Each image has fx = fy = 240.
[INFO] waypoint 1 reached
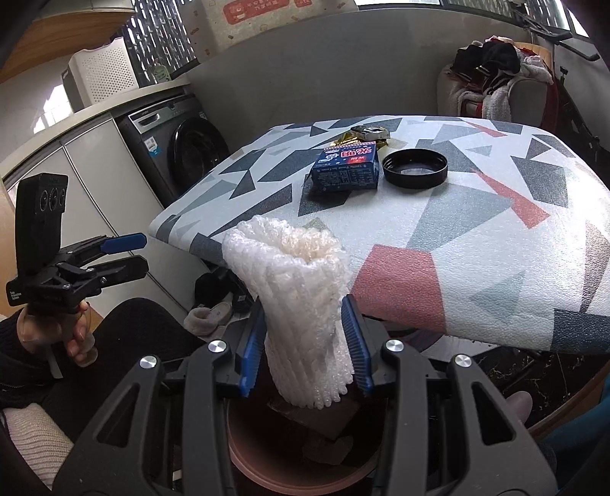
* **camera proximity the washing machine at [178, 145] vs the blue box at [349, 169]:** the blue box
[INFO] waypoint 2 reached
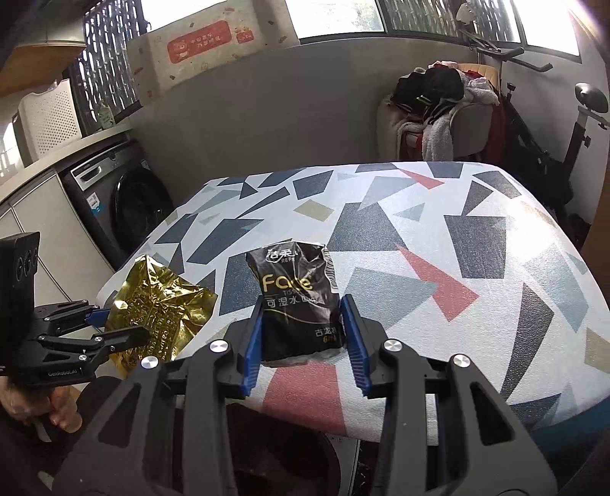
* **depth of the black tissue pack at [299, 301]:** 10.5 cm
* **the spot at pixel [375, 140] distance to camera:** 124.9 cm
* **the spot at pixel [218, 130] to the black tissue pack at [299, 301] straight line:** 126.7 cm
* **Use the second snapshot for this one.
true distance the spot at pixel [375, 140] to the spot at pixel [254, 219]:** 108.4 cm
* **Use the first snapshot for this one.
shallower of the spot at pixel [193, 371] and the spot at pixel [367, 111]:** the spot at pixel [193, 371]
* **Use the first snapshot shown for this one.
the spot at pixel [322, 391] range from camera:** 12.3 cm
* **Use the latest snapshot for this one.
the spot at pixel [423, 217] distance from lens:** 34.2 cm
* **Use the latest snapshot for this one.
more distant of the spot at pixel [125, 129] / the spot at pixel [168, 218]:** the spot at pixel [125, 129]
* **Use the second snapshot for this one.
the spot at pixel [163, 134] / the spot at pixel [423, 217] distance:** 132.3 cm
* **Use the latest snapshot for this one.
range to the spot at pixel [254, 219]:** 48.0 cm
